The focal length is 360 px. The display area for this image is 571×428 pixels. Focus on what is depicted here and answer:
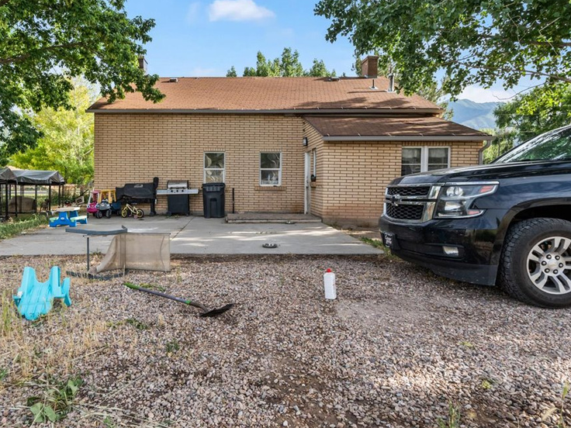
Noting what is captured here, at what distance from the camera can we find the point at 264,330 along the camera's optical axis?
3.03 m

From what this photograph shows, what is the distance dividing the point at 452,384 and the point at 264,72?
32192 millimetres

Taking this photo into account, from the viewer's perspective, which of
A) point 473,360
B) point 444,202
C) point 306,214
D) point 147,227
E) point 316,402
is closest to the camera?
point 316,402

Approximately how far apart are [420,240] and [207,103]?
10532 mm

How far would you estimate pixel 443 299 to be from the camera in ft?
12.7

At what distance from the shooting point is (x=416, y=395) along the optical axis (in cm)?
218

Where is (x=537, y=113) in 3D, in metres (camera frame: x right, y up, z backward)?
(9.14, 3.70, -13.85)

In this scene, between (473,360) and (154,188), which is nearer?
(473,360)

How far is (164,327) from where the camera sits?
2990 mm

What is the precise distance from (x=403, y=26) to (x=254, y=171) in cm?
625

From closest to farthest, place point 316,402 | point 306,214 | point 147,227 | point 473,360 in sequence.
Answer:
point 316,402 → point 473,360 → point 147,227 → point 306,214

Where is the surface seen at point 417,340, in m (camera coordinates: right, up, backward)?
(0.98, -0.96, -2.89)

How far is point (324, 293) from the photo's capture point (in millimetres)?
3955

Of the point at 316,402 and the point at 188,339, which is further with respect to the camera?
the point at 188,339

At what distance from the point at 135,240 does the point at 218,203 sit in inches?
274

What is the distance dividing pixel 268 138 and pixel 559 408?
1127cm

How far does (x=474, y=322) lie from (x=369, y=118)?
989 cm

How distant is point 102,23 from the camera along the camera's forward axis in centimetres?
874

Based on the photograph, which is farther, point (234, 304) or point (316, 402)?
point (234, 304)

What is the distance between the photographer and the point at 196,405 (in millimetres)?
1985

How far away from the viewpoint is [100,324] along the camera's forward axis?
2.90 metres

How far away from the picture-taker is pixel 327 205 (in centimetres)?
995

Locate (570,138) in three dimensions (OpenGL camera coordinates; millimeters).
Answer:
(3227, 870, -4354)
